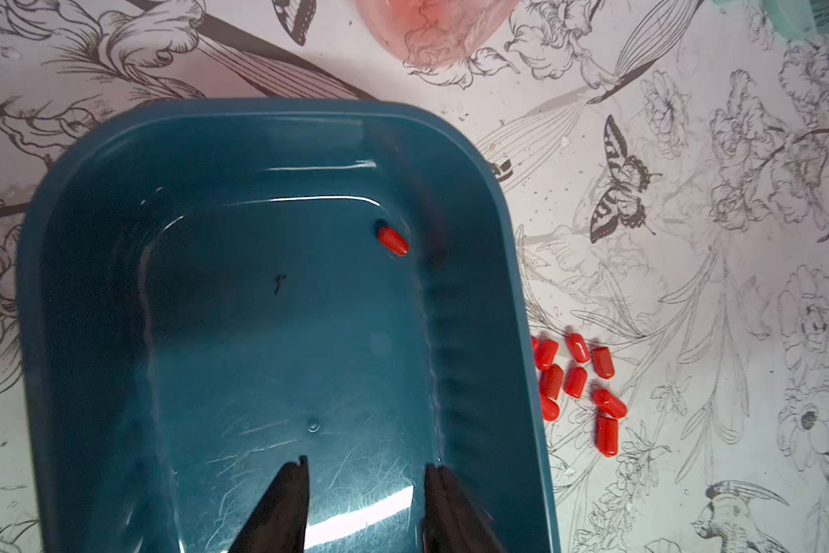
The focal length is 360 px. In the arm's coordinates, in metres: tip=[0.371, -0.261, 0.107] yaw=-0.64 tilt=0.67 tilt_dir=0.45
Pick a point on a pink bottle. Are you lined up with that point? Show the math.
Pink bottle: at (434, 6)
Where the gripper would land, going straight down: (306, 412)
Offset right in the picture ≈ 0.068 m
Offset up in the picture ≈ 0.209 m
Picture right, in the arm's axes = (cos(yaw), sin(yaw)) = (cos(-0.64), sin(-0.64)) = (0.802, -0.597)
Picture up, in the arm's axes = (-sin(yaw), cos(yaw)) = (0.597, 0.802)
Move = offset right * picture right + offset up * picture up = 0.068 * (0.802, -0.597) + 0.209 * (0.597, 0.802) = (0.179, 0.127) m
New position = tip + move = (0.371, -0.261) + (0.179, 0.127) = (0.550, -0.134) m
Distance to move = sqrt(0.179^2 + 0.127^2) = 0.219 m
Lined up (within 0.02 m)? 0.219 >= 0.02, so no
